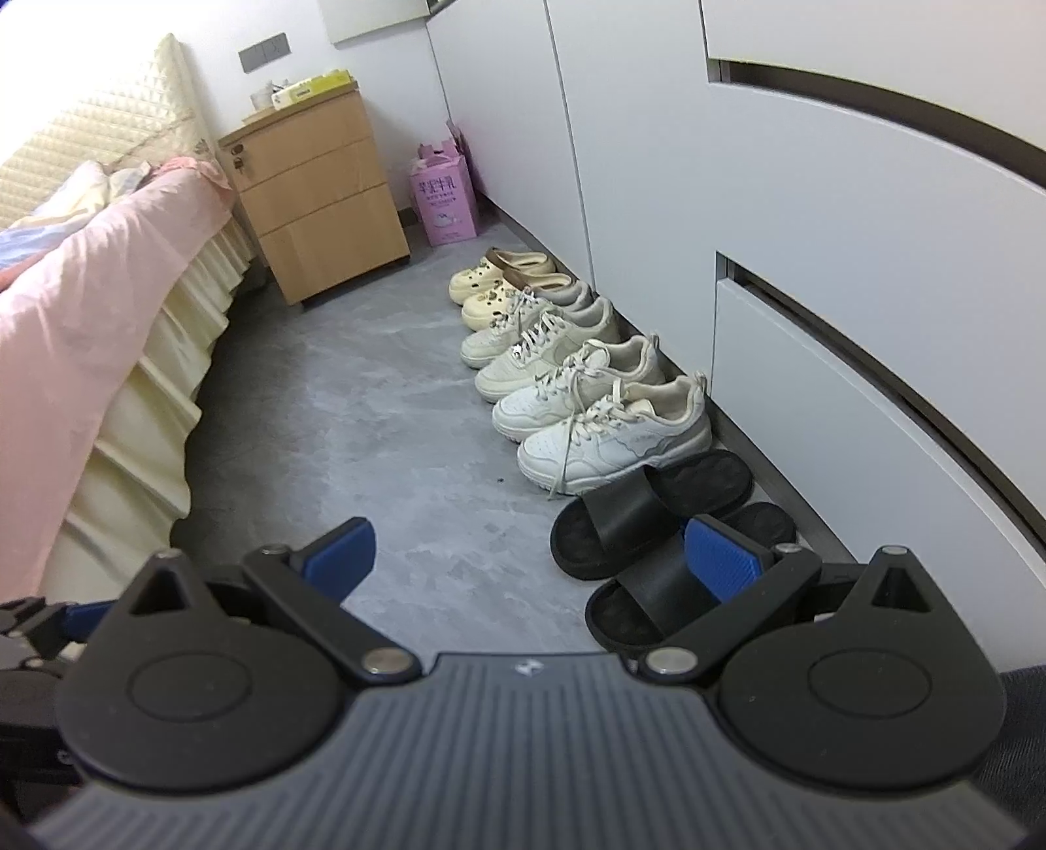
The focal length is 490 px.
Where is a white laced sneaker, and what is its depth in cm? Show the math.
Position in the image: (586, 376)
Edge pixels: (492, 416), (656, 349)
Size in the image = sqrt((656 - 492)^2 + (416 - 349)^2) = 177 px
Real size ≈ 26.9 cm
Depth = focal length * real size / size in the image = 490 * 26.9 / 177 = 74.5 cm
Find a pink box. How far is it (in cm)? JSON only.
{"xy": [441, 184], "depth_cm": 131.7}
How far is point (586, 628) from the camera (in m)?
0.53
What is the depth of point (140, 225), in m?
0.71
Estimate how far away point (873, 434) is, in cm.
35.2
